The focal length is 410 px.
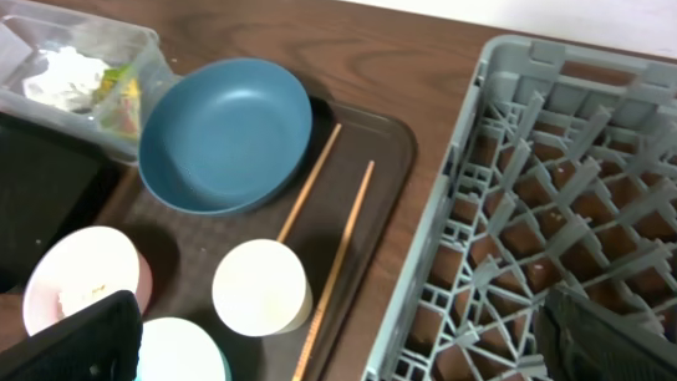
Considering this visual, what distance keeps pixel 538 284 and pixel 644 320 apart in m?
0.078

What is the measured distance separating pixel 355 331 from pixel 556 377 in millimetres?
305

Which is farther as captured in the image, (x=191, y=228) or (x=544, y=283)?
(x=191, y=228)

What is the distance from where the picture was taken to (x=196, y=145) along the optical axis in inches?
19.43

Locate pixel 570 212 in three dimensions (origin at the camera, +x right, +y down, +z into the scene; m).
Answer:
(0.219, 0.020, 0.383)

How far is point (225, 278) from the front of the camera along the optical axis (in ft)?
1.089

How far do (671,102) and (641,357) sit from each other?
0.403m

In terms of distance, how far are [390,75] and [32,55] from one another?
1.800 ft

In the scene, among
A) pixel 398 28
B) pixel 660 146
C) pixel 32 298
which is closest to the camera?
pixel 660 146

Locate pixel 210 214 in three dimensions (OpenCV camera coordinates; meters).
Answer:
(-0.130, 0.025, 0.412)

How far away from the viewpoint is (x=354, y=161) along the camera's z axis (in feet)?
1.496

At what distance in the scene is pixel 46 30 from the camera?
554mm

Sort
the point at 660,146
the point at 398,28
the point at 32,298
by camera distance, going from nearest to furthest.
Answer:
the point at 660,146 → the point at 32,298 → the point at 398,28

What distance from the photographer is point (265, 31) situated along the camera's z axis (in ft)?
1.860

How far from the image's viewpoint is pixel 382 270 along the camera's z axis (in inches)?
15.78

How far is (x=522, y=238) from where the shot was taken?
1.275 ft

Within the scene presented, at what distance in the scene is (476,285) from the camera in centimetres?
36.1

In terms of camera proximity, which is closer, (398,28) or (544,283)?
(544,283)

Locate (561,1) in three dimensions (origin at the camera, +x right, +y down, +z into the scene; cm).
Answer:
(25.0, -21.1, 44.4)

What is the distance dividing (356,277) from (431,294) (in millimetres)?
72

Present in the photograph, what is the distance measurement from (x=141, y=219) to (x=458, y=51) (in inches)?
17.11

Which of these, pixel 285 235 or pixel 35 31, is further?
pixel 35 31

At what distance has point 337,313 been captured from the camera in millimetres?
388
